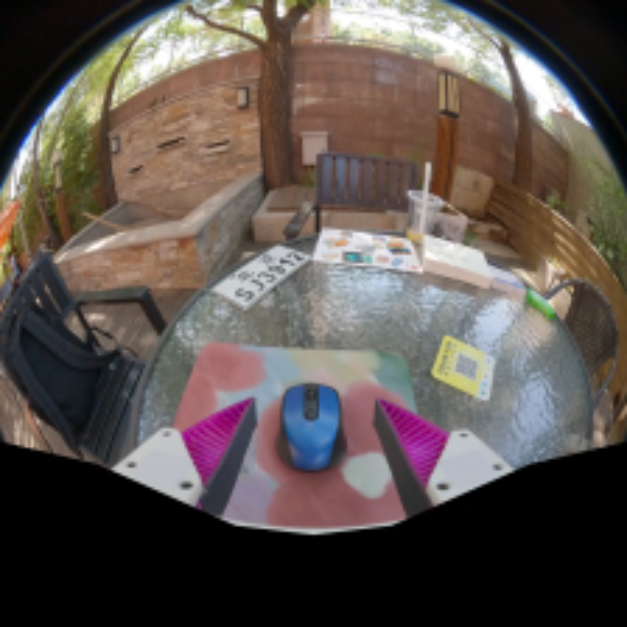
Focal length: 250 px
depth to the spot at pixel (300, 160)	268.4 centimetres
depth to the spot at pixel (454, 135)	140.0 centimetres
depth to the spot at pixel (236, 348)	29.8 centimetres
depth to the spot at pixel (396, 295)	37.9 centimetres
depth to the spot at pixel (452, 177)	166.9 centimetres
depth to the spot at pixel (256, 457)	19.9 centimetres
